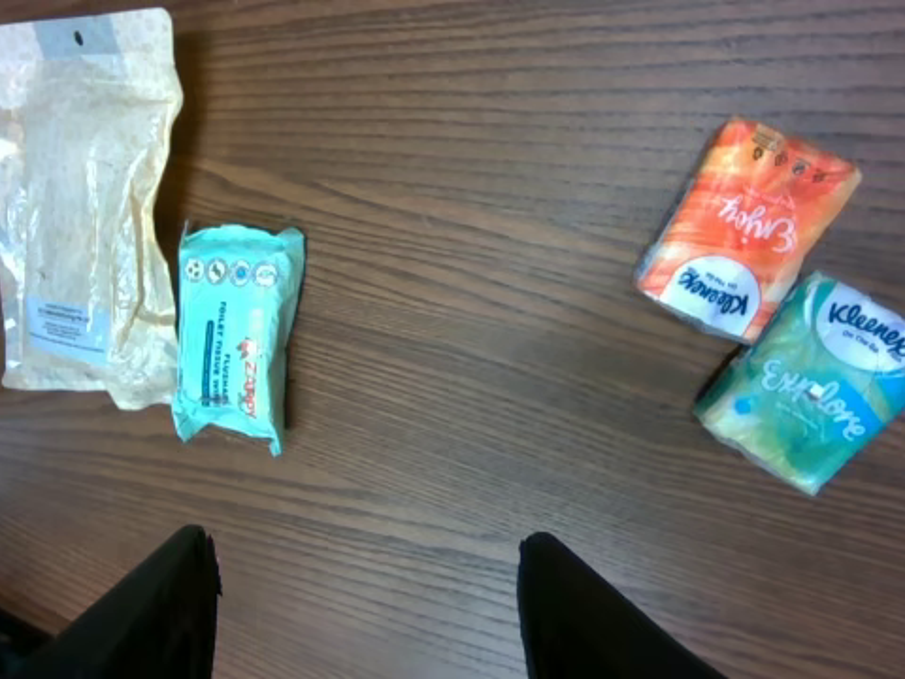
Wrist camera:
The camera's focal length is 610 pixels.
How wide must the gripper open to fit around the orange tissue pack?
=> about 4.9 cm
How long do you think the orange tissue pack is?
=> about 7.7 cm
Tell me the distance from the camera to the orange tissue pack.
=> about 23.0 cm
